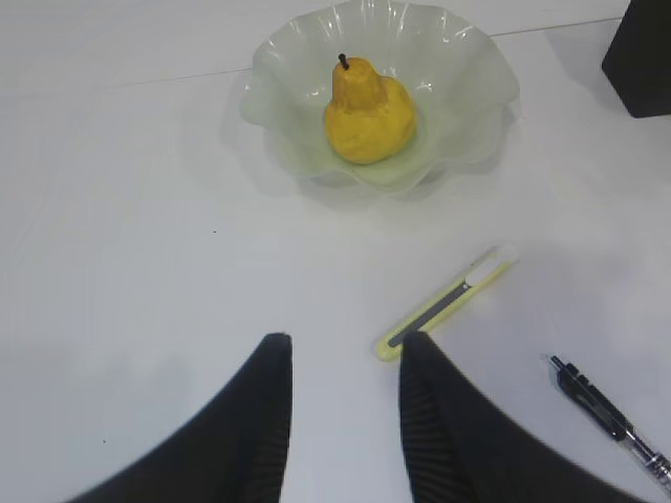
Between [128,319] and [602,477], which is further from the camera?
[128,319]

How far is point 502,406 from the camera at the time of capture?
1.064 ft

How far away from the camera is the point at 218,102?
1.601ft

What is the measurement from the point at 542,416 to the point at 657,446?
0.217 ft

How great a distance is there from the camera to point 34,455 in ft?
1.05

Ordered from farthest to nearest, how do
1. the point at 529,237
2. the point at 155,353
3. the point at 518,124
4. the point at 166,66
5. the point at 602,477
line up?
the point at 166,66 > the point at 518,124 > the point at 529,237 > the point at 155,353 > the point at 602,477

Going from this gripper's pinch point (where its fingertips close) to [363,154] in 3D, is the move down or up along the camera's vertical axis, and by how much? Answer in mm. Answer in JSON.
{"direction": "up", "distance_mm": 96}

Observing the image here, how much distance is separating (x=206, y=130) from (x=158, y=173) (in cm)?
6.0

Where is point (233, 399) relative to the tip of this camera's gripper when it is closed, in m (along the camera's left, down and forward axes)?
(0.020, -0.004, -0.033)

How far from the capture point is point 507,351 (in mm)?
343

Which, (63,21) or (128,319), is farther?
(63,21)

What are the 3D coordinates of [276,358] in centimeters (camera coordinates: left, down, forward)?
(1.2, 2.5, 10.2)

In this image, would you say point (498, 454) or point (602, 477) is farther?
point (602, 477)

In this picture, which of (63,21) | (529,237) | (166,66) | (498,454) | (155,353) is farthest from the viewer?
(63,21)

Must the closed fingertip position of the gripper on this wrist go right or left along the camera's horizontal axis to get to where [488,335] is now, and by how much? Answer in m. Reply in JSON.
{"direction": "right", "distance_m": 0.100}

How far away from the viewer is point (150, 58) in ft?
1.73

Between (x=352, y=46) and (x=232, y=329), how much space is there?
0.28m

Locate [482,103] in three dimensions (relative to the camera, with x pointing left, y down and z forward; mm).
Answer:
(-119, -107, 420)

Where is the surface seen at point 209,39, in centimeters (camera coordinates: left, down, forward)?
(13.3, -20.4, 54.1)

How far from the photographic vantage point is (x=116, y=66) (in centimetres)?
52.3

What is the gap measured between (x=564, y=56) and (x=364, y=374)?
369mm

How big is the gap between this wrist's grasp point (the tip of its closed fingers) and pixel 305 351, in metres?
0.23

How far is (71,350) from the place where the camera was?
0.36 metres

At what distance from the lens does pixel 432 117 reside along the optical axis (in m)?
0.46

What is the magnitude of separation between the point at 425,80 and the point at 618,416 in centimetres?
31.2

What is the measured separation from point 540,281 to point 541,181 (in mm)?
93

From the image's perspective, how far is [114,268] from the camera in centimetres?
39.2
